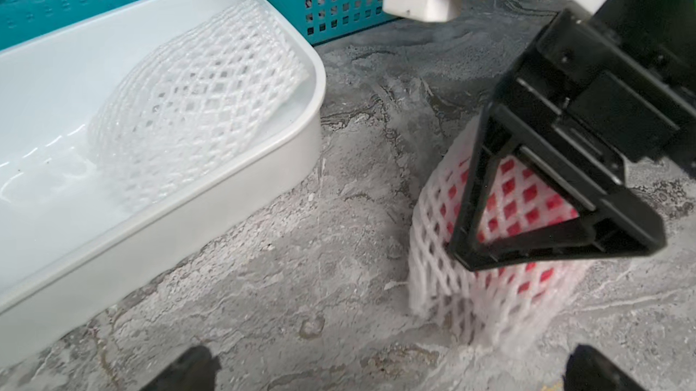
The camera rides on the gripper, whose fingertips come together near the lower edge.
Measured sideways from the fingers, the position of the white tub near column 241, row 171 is 79 mm to the left.
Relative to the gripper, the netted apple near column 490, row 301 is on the right.
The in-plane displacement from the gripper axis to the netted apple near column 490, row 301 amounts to 44 mm to the right and 39 mm down.
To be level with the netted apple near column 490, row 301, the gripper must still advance 59 mm.
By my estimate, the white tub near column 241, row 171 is 188 mm from the camera.
